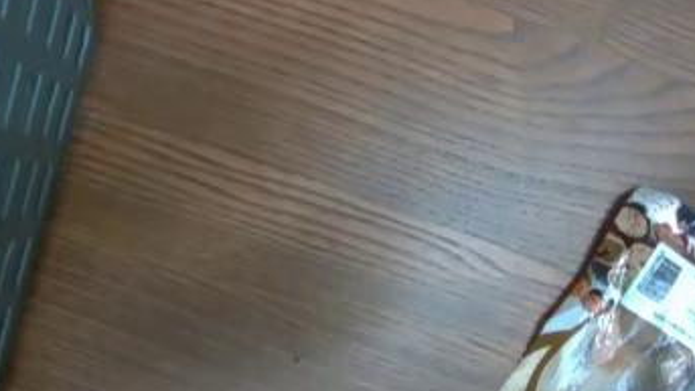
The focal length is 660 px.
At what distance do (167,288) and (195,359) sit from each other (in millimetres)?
43

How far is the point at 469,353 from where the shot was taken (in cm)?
36.6

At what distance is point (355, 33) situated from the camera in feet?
1.22

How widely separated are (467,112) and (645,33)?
11.1 centimetres

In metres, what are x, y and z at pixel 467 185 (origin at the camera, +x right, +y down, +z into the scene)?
(0.067, -0.005, 0.369)

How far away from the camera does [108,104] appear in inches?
14.47

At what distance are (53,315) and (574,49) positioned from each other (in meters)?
0.33

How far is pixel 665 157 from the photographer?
37.1 centimetres

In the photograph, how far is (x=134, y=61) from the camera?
369 mm

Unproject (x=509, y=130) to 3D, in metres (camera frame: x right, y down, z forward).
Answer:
(0.091, -0.036, 0.370)

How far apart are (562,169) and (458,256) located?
0.250 feet

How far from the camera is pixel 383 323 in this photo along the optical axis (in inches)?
14.42

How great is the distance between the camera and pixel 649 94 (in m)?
0.37

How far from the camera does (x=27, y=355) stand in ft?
1.20

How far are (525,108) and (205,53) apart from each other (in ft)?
0.59

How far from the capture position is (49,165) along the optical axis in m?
0.34

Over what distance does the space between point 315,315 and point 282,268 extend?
0.03 metres

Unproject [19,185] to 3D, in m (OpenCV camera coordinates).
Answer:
(-0.149, -0.004, 0.305)
